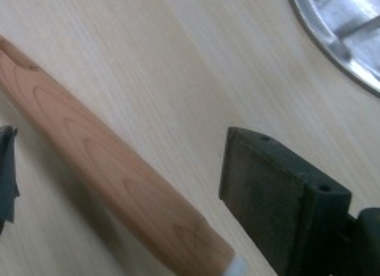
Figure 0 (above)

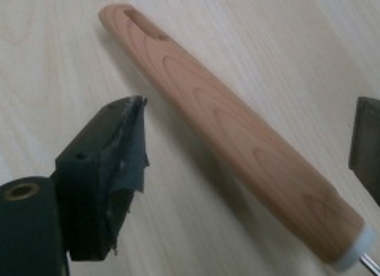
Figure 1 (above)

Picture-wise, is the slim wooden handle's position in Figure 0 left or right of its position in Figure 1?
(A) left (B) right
A
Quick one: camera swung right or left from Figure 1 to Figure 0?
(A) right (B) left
A
